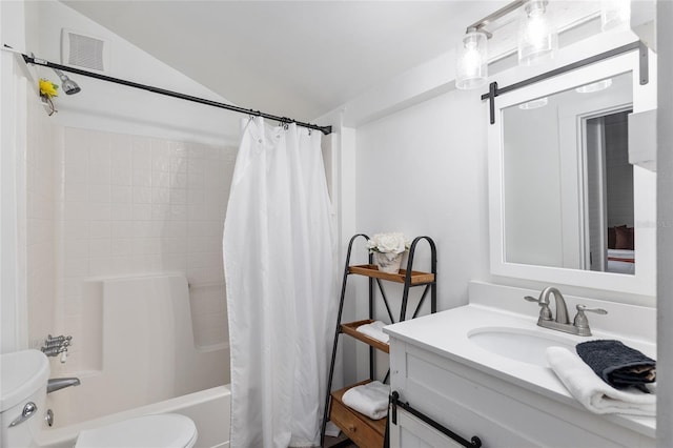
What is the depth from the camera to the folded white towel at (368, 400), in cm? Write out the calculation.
Edge pixels: (341, 400), (388, 400)
True span across the view ≈ 23.6 cm
Apparent span = 388 - 341 = 47 px
Focal length ≈ 320 px
Distance from the camera = focal length · true span / apparent span = 320 · 23.6 / 47 = 160.7 cm
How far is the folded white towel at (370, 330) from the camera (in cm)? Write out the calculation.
Edge pixels: (356, 328), (388, 341)
True span across the view ≈ 18.6 cm
Apparent span = √((388 - 356)² + (341 - 328)²) = 35 px
Distance from the camera = focal length · true span / apparent span = 320 · 18.6 / 35 = 170.1 cm
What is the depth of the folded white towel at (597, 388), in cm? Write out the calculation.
Edge pixels: (548, 366), (655, 410)
True span across the view ≈ 24.4 cm
Apparent span = √((655 - 548)² + (410 - 366)²) = 116 px
Distance from the camera = focal length · true span / apparent span = 320 · 24.4 / 116 = 67.3 cm
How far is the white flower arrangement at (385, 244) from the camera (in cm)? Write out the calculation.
Edge pixels: (367, 241), (409, 244)
True span across the view ≈ 22.0 cm
Apparent span = √((409 - 367)² + (244 - 241)²) = 42 px
Distance from the camera = focal length · true span / apparent span = 320 · 22.0 / 42 = 167.6 cm
